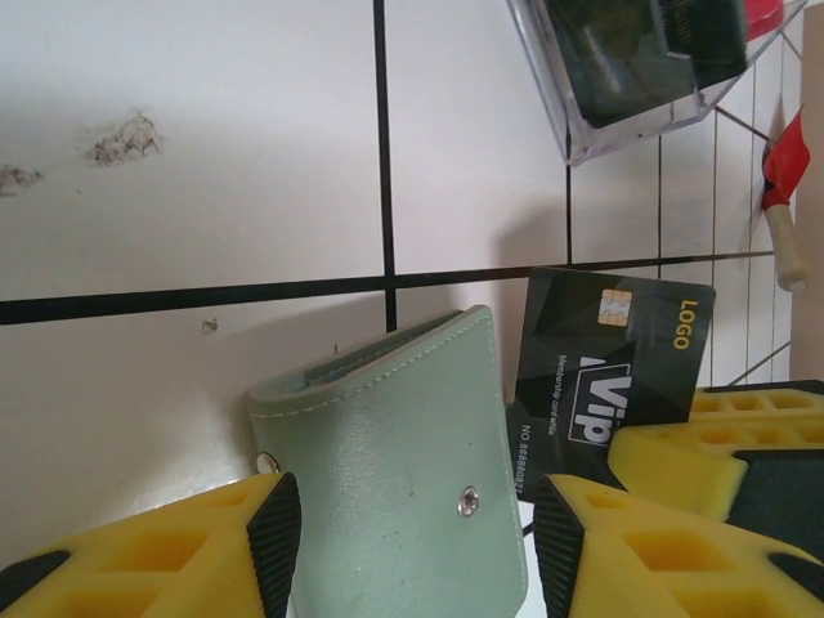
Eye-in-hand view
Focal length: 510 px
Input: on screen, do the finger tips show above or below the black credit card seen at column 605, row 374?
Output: Below.
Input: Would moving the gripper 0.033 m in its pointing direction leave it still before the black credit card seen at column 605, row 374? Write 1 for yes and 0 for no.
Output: 1
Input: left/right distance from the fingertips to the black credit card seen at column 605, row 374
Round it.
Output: 0.06 m right.
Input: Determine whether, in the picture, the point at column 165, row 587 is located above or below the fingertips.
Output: Below.
